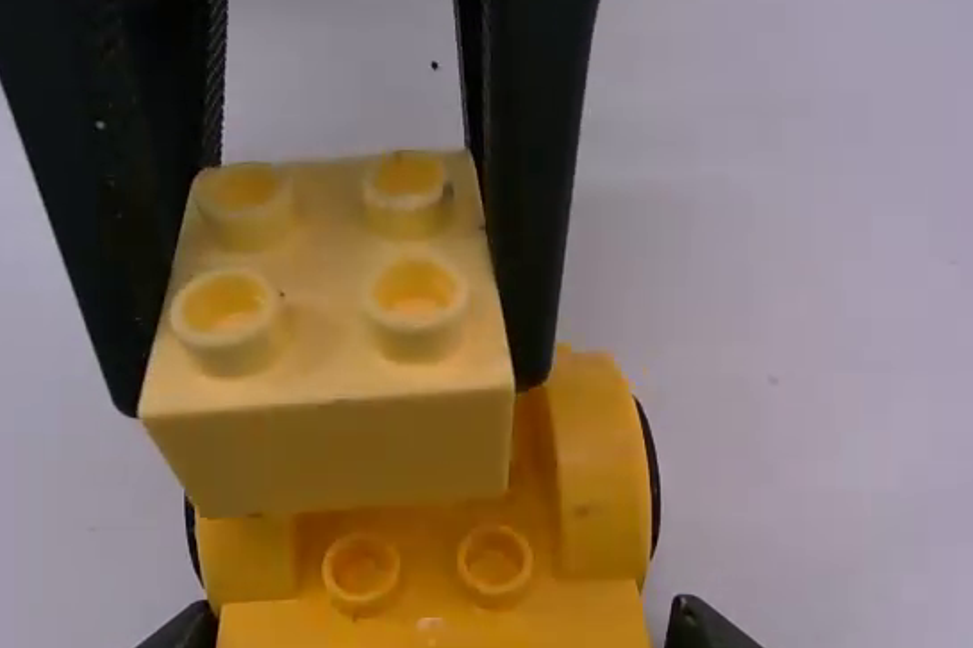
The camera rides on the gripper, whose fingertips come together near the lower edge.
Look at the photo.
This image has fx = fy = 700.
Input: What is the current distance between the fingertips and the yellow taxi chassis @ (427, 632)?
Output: Approximately 0.015 m.
